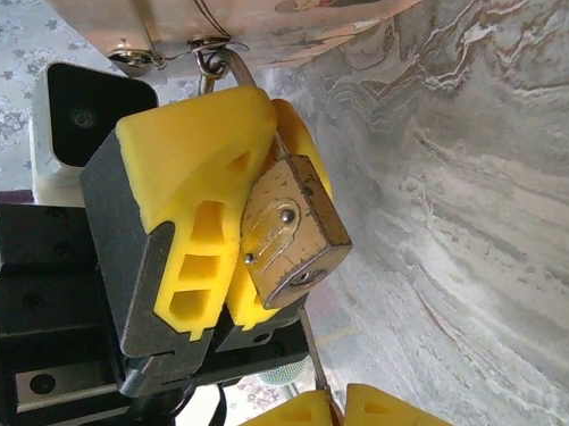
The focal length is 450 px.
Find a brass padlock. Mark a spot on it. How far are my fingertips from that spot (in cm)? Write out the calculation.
Where the fingertips would meet: pixel (335, 412), depth ~ 9.3 cm
Brass padlock: pixel (295, 239), depth ~ 9.8 cm
Ahead = object depth - fingertip depth = 9.8 - 9.3 = 0.5 cm
Right of the fingertips ~ -0.9 cm
Down from the fingertips ~ -3.7 cm
Distance = sqrt(ahead**2 + right**2 + down**2) = sqrt(0.5**2 + (-0.9)**2 + (-3.7)**2) = 3.8 cm
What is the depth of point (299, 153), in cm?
10.4
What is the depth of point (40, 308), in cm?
12.6
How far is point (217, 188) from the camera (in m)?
0.102
